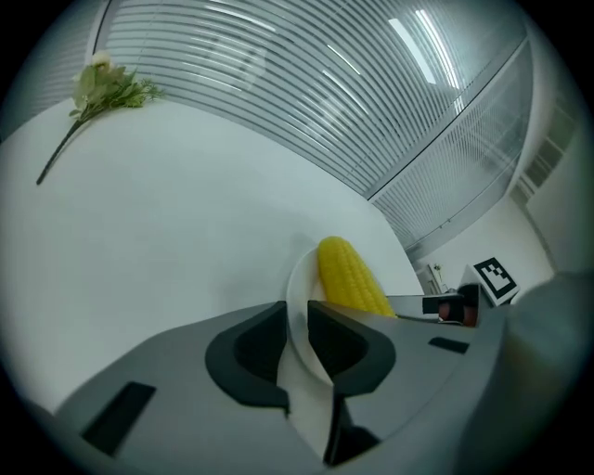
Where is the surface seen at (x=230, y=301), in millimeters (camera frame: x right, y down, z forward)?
(-46, 45, 85)

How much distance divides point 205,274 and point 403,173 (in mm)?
701

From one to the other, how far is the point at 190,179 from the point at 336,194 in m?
0.327

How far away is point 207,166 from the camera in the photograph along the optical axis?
0.145m

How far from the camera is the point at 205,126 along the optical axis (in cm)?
19.7

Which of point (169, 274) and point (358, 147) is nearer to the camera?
point (169, 274)

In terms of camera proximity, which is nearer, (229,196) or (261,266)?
(261,266)

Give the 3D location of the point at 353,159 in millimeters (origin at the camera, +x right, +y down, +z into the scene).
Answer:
(192, -267, 431)

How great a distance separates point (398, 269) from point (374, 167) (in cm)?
38.2

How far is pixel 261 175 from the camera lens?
202 mm

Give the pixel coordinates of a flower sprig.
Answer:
(104, 89)

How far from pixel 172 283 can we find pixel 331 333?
0.102 meters

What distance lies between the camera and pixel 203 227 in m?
0.104

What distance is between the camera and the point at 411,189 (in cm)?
56.8

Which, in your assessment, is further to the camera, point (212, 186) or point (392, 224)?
point (392, 224)

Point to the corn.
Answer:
(348,276)

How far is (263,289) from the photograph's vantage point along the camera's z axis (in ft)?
0.344

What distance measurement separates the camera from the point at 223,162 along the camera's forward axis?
0.167 metres

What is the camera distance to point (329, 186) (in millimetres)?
363
